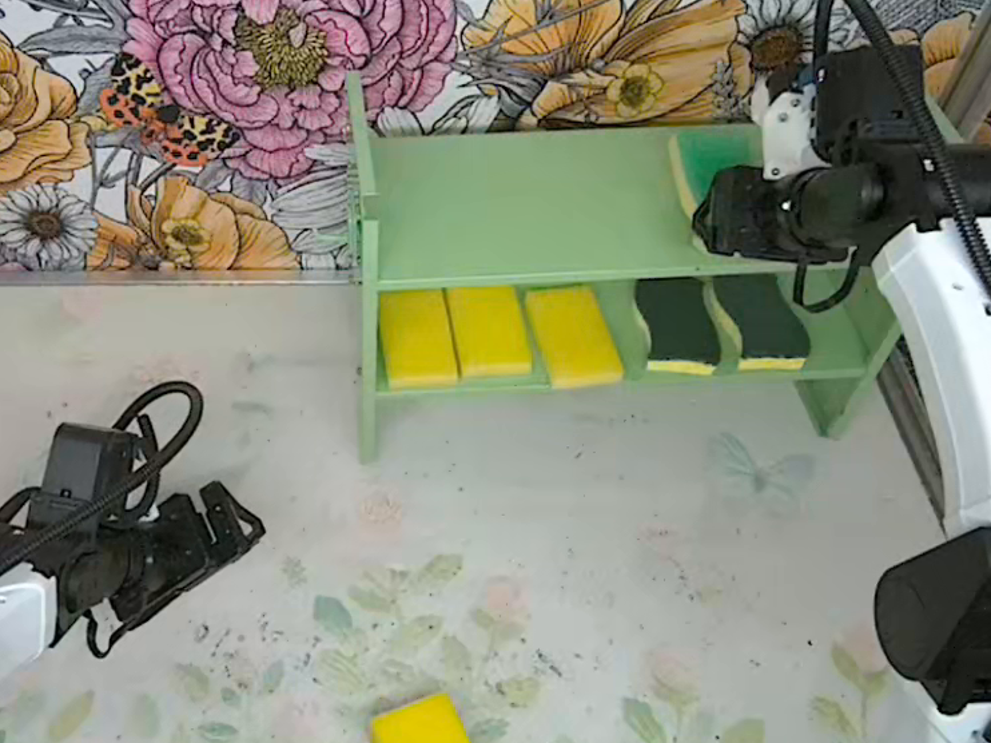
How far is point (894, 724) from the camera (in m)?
0.613
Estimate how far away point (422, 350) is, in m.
0.986
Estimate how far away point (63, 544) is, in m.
0.657
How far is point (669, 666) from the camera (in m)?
0.925
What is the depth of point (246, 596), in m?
0.966
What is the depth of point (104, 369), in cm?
116.2
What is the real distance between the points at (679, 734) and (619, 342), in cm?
36.1
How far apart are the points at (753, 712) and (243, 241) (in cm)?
76.5
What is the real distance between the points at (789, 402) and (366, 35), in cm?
61.7
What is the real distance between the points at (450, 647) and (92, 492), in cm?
39.2
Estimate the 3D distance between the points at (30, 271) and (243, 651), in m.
0.610
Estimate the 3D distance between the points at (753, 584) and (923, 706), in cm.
42.1
